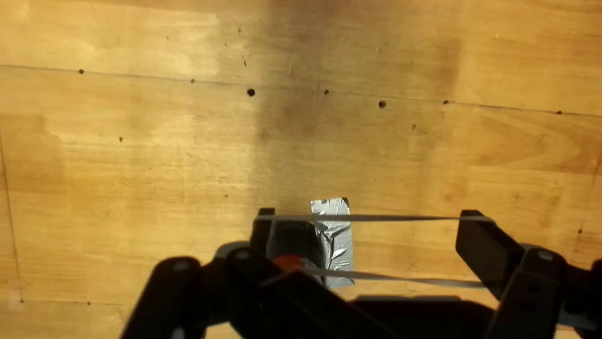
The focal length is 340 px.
> Tell me the distance from the viewpoint to pixel [382, 56].
40.8 cm.
> What's the distance from my viewpoint to pixel [305, 28]?
39.8 cm.
> What distance separates pixel [435, 305] from the camera?
9.3 cm.
> what depth is pixel [17, 266] at
45.6 cm.
> How far from the camera would you say pixel [177, 233] is?
44.9 cm.
> Tell me the distance between the camera and pixel [420, 242].
46.3 cm.
